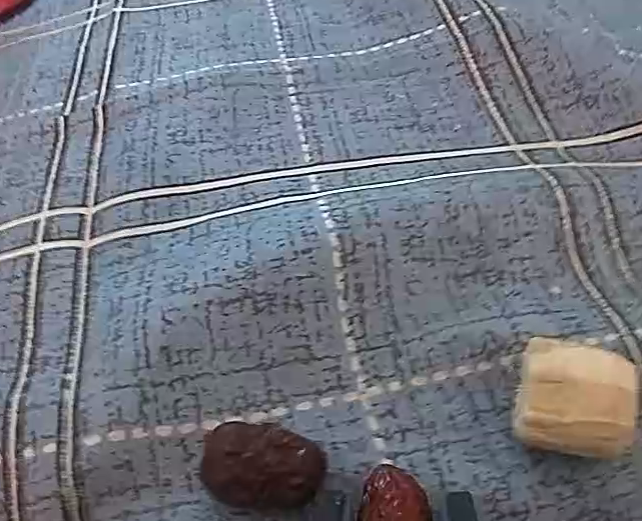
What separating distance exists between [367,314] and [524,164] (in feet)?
0.266

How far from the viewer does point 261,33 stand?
0.821ft

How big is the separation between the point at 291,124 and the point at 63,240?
0.274ft

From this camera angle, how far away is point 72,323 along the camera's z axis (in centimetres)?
15.6

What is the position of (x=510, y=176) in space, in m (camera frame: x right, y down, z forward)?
(0.057, -0.027, 0.184)

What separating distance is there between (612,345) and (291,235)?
0.089 meters

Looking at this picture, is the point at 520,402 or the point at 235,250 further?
the point at 235,250

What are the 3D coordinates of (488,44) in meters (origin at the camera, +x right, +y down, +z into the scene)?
(0.062, -0.086, 0.225)

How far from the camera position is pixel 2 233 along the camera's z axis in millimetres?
180

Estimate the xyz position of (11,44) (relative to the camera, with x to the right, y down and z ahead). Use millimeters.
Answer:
(-154, -111, 267)

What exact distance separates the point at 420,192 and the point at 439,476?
8.5cm

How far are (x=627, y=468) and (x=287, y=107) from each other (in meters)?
0.158

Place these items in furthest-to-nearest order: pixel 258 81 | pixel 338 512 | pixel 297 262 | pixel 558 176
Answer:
pixel 258 81 → pixel 558 176 → pixel 297 262 → pixel 338 512

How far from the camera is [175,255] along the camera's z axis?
0.553 ft

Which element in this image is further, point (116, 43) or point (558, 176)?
point (116, 43)

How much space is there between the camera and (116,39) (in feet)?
0.839

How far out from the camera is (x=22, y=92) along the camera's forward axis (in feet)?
0.774

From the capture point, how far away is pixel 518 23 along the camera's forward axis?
8.79 inches

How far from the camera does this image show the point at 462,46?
229 millimetres

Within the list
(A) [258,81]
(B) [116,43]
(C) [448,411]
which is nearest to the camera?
(C) [448,411]

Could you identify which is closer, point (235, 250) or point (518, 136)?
point (235, 250)

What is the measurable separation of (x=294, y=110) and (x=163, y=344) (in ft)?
0.331

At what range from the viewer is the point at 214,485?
118 millimetres
